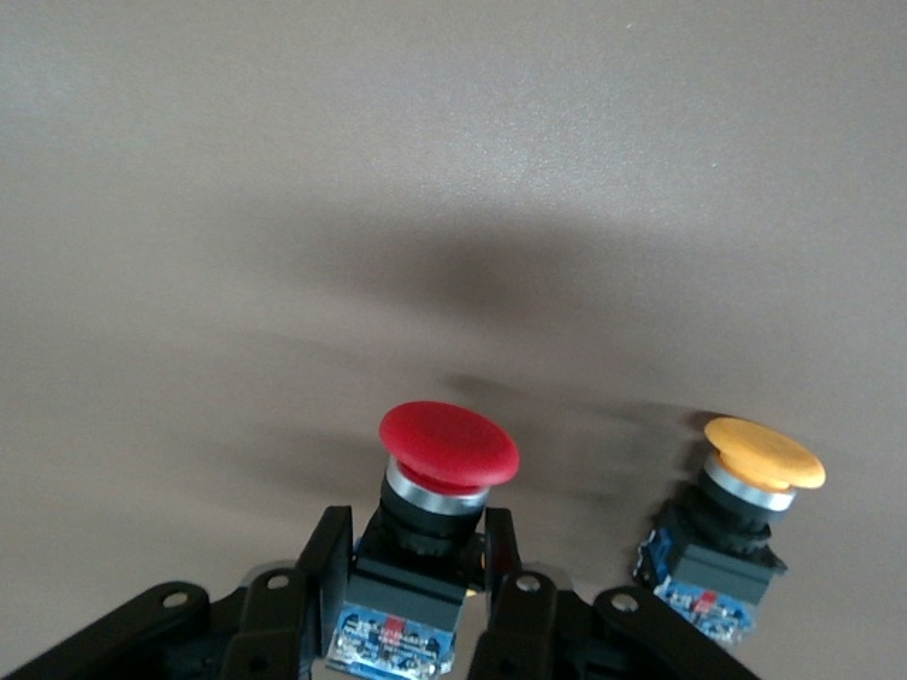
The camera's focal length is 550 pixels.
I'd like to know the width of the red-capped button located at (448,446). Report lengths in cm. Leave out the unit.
4.2
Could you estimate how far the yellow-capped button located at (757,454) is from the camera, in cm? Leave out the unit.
17.9
